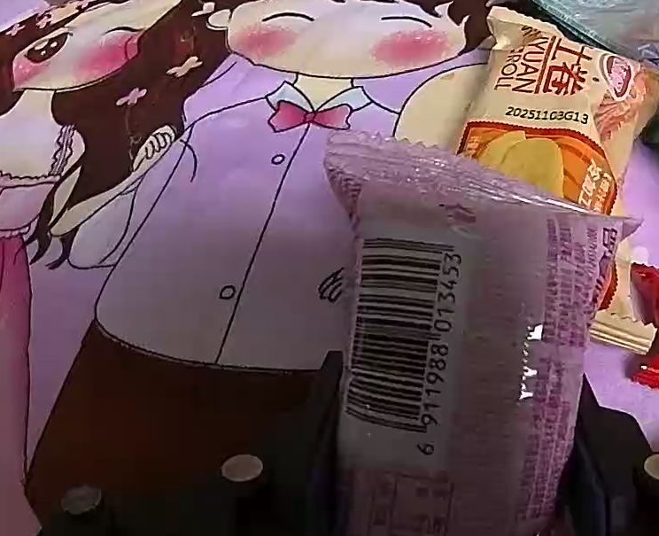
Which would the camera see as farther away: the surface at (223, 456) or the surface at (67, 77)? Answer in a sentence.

Of the surface at (223, 456) and the surface at (67, 77), the one farther from the camera is the surface at (67, 77).

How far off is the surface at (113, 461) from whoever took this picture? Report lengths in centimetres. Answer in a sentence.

The distance from the camera to the surface at (113, 461) is 12.8 cm.

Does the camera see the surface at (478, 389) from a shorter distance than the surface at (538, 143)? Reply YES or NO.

YES

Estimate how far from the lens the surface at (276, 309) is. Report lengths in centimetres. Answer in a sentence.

In camera coordinates, the surface at (276, 309) has a depth of 14.3 cm.

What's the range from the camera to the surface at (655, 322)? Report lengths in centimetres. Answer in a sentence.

The distance from the camera to the surface at (655, 322) is 11.8 cm.

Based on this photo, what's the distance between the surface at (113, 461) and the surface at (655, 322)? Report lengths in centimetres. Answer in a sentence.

The estimated distance from the surface at (655, 322) to the surface at (113, 461) is 14.2 cm.

